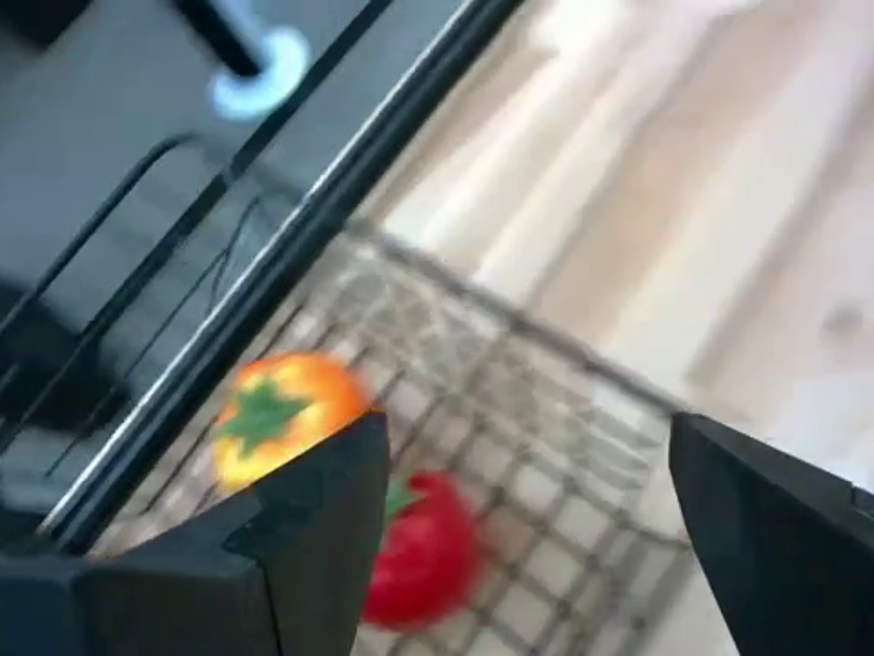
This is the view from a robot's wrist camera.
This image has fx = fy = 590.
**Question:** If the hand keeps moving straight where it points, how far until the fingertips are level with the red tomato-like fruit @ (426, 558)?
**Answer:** 9.6 centimeters

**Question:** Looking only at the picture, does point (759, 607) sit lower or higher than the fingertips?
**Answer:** lower

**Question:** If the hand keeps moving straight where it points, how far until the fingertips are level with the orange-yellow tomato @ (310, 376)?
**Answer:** 16.5 centimeters

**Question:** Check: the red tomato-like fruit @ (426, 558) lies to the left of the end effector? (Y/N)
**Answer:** Y

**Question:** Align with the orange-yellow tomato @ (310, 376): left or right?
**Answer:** left

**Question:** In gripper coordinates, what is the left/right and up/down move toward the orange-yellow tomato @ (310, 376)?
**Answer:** 9.2 centimeters to the left / 6.2 centimeters down

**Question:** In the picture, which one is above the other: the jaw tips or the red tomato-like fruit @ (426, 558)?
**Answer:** the jaw tips

